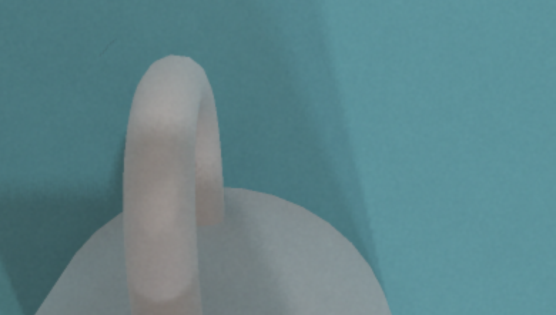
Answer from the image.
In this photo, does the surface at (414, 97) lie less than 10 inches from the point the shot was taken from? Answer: yes
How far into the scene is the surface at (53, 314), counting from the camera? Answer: 122 millimeters
